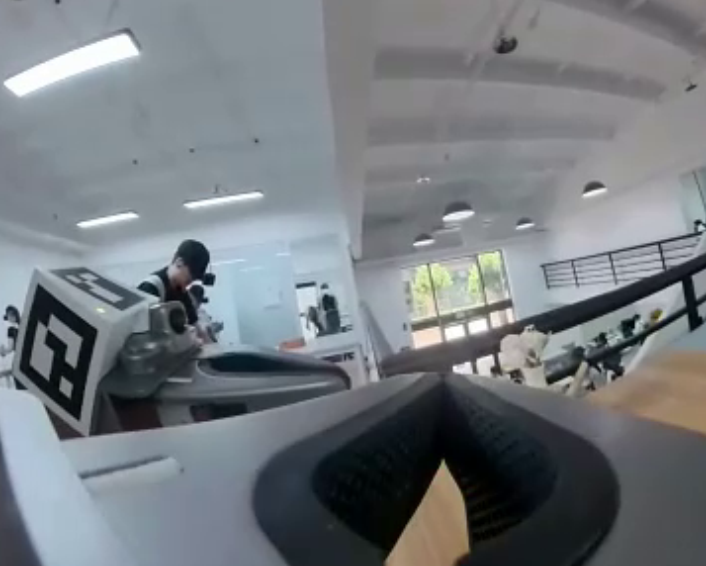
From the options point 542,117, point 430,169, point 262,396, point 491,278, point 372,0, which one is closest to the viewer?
point 262,396

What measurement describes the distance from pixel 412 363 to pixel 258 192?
413.5 cm

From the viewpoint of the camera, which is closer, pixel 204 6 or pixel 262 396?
pixel 262 396

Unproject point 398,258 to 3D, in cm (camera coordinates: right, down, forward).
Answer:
(99.2, -53.4, 664.7)

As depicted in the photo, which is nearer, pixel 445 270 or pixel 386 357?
pixel 386 357

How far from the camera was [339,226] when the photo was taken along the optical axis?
219.55 inches

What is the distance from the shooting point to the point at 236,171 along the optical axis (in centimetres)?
520.5

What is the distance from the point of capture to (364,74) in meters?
1.162

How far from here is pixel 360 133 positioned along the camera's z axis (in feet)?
5.625

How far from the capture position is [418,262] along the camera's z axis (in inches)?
259.25

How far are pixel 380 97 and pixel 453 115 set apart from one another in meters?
1.339

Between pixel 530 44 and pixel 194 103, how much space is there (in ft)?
14.187

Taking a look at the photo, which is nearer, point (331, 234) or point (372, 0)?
point (372, 0)

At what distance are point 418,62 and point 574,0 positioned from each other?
1898 millimetres

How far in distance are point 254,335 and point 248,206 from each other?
7.733 feet

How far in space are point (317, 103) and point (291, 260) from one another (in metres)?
2.807

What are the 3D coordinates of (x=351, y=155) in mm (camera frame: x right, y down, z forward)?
(-44, -881, 2008)

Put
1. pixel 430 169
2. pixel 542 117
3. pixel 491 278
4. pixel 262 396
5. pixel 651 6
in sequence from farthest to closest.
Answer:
pixel 491 278, pixel 430 169, pixel 542 117, pixel 651 6, pixel 262 396

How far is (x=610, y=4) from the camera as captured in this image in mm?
1471

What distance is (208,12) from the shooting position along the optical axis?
2.095 m

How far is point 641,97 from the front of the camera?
2.910 m

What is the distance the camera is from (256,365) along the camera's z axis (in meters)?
0.223

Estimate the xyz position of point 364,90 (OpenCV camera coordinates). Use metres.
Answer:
(0.012, -0.921, 1.282)
